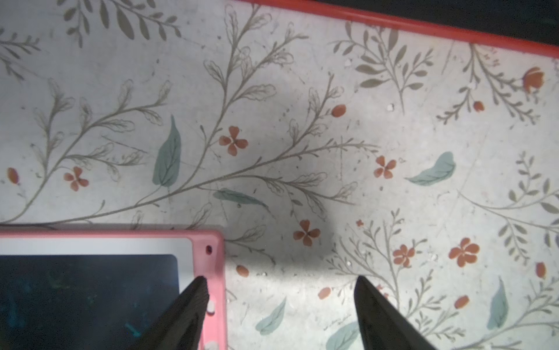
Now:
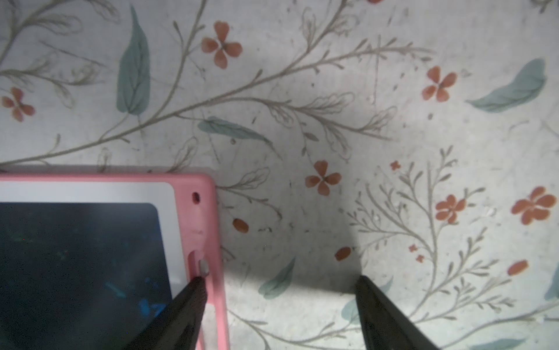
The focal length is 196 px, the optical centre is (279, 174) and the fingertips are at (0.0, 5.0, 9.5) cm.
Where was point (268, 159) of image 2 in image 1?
[265, 218]
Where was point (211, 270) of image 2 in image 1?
[217, 310]
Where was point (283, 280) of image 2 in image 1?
[276, 317]
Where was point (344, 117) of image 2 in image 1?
[320, 189]
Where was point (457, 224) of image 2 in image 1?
[410, 267]
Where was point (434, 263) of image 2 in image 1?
[397, 299]
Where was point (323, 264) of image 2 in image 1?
[309, 302]
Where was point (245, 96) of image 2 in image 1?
[249, 174]
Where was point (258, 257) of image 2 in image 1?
[256, 297]
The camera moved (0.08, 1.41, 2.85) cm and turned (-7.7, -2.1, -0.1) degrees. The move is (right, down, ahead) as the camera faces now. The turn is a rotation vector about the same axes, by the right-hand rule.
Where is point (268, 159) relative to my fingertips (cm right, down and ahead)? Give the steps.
Same point in image 1: (265, 218)
Lens distortion: small, but non-square pixels can throw off triangulation
Depth by eye ≈ 8.1 cm
Right of the camera = (x - centre x) * depth / focal length = (268 - 279) * 8.1 / 196 = -0.5 cm
Down from the camera = (y - centre y) * depth / focal length = (159 - 174) * 8.1 / 196 = -0.6 cm
From the fingertips = (right, down, depth) - fingertips = (-0.5, -0.6, 8.1) - (0.0, 5.0, 9.5) = (-0.5, -5.6, -1.4) cm
Would closing now pinch that exact spot? no
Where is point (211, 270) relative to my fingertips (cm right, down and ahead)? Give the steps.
Same point in image 1: (217, 310)
Lens distortion: small
Corrected for the turn = (217, 310) rotated by (7.7, 2.1, 0.1) degrees = (229, 273)
Disparity in x = 229 - 211 = 18 px
Pixels from centre = 229 - 279 = -50 px
Depth = (focal length * move right - pixels from centre * move ahead) / disparity = (196 * 0.08 - (-50) * 2.85) / 18 = (15.68 - (-142.5)) / 18 = 158.18 / 18 = 8.8 cm
Right of the camera ≈ -3.0 cm
Down from the camera ≈ 4.0 cm
From the fingertips = (right, down, depth) - fingertips = (-3.0, 4.0, 8.8) - (0.0, 5.0, 9.5) = (-3.0, -1.0, -0.7) cm
Would closing now pinch that exact spot? maybe
